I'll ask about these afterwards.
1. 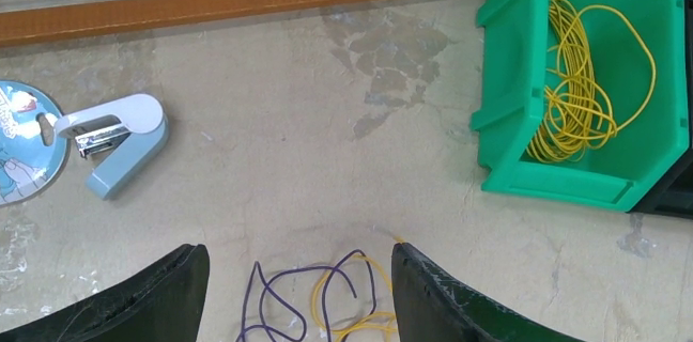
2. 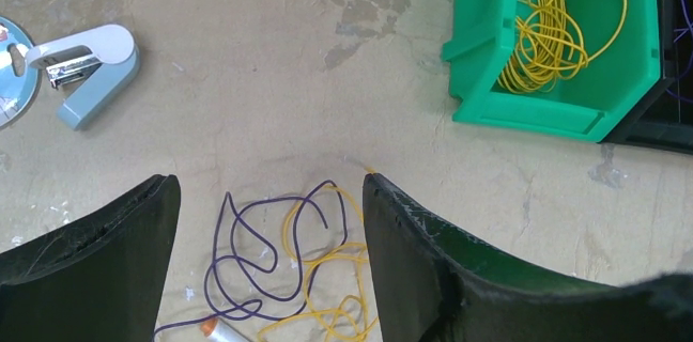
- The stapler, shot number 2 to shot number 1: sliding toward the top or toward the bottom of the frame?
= toward the bottom
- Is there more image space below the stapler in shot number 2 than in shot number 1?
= yes
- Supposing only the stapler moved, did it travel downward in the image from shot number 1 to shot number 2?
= no
